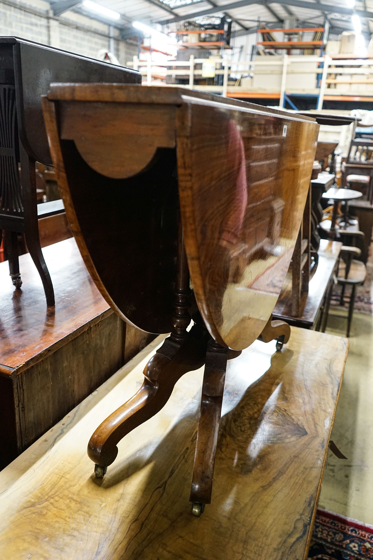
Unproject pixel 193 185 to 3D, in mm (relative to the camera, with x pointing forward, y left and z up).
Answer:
(606, -10, 134)

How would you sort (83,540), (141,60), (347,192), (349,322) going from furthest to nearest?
(141,60), (347,192), (349,322), (83,540)

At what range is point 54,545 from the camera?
2.76ft

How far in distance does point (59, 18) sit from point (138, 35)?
10.0 feet

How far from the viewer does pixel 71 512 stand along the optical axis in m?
0.92

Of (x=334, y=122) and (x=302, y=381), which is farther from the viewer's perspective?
(x=334, y=122)

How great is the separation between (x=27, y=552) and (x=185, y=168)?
784mm

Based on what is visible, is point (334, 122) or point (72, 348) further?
point (334, 122)

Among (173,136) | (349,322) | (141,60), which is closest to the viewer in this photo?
(173,136)

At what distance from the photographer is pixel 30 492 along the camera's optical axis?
96 centimetres

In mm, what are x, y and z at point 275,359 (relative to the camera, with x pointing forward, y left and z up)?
(1626, -340, -301)

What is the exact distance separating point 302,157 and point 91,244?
66cm

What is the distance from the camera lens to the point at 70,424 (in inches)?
48.2

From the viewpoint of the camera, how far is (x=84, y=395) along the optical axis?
1.43 metres

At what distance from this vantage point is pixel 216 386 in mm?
1019

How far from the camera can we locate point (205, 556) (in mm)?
835

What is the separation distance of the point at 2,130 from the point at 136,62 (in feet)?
33.1

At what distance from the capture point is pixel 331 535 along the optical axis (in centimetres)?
138

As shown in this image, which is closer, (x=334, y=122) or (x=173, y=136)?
(x=173, y=136)

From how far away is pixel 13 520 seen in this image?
0.89 meters

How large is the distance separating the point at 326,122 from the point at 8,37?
5.45ft

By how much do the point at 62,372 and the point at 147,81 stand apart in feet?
33.8

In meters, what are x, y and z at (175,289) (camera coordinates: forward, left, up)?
(1.10, 0.03, -0.03)
